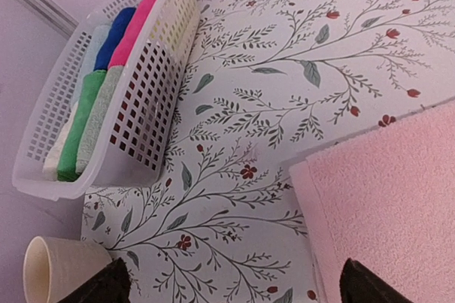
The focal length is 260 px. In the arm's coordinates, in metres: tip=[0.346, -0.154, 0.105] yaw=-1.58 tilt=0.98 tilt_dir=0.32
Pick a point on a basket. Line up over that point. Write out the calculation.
Basket: at (128, 155)
Spot straight below the gripper: (293, 270)
Gap right in the image ~ -0.121 m
Gap up in the image ~ 0.093 m
Image right, in the arm's axes = (cos(yaw), sin(yaw)) = (cos(-1.58), sin(-1.58)) = (-0.009, -1.000)
Image up, in the arm's axes = (-sin(yaw), cos(yaw)) = (1.000, -0.009)
Move = gap right * image right + gap up * image up = -0.121 * (-0.009, -1.000) + 0.093 * (1.000, -0.009) = (0.094, 0.120) m
Goal = tip + move = (0.346, -0.154) + (0.094, 0.120) = (0.440, -0.034) m
Length of the move = sqrt(0.094**2 + 0.120**2) = 0.152 m
Already lined up (within 0.02 m)? 0.152 >= 0.02, so no
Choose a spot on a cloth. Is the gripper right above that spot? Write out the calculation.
Cloth: at (103, 101)
Spot straight below the gripper: (293, 270)
Gap right in the image ~ -0.177 m
Gap up in the image ~ 0.167 m
Image right, in the arm's axes = (cos(yaw), sin(yaw)) = (cos(-1.58), sin(-1.58)) = (-0.009, -1.000)
Image up, in the arm's axes = (-sin(yaw), cos(yaw)) = (1.000, -0.009)
Move = gap right * image right + gap up * image up = -0.177 * (-0.009, -1.000) + 0.167 * (1.000, -0.009) = (0.169, 0.175) m
Goal = tip + move = (0.346, -0.154) + (0.169, 0.175) = (0.515, 0.021) m
Length of the move = sqrt(0.169**2 + 0.175**2) = 0.243 m
Lined up (within 0.02 m)? 0.243 >= 0.02, so no
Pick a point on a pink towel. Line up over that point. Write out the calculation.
Pink towel: at (123, 50)
Spot straight below the gripper: (293, 270)
Gap right in the image ~ -0.168 m
Gap up in the image ~ 0.243 m
Image right, in the arm's axes = (cos(yaw), sin(yaw)) = (cos(-1.58), sin(-1.58)) = (-0.009, -1.000)
Image up, in the arm's axes = (-sin(yaw), cos(yaw)) = (1.000, -0.009)
Move = gap right * image right + gap up * image up = -0.168 * (-0.009, -1.000) + 0.243 * (1.000, -0.009) = (0.245, 0.166) m
Goal = tip + move = (0.346, -0.154) + (0.245, 0.166) = (0.591, 0.012) m
Length of the move = sqrt(0.245**2 + 0.166**2) = 0.296 m
Already lined up (within 0.02 m)? 0.296 >= 0.02, so no
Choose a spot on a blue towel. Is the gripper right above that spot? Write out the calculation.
Blue towel: at (119, 24)
Spot straight below the gripper: (293, 270)
Gap right in the image ~ -0.212 m
Gap up in the image ~ 0.331 m
Image right, in the arm's axes = (cos(yaw), sin(yaw)) = (cos(-1.58), sin(-1.58)) = (-0.009, -1.000)
Image up, in the arm's axes = (-sin(yaw), cos(yaw)) = (1.000, -0.009)
Move = gap right * image right + gap up * image up = -0.212 * (-0.009, -1.000) + 0.331 * (1.000, -0.009) = (0.333, 0.209) m
Goal = tip + move = (0.346, -0.154) + (0.333, 0.209) = (0.679, 0.055) m
Length of the move = sqrt(0.333**2 + 0.209**2) = 0.393 m
Lined up (within 0.02 m)? 0.393 >= 0.02, so no
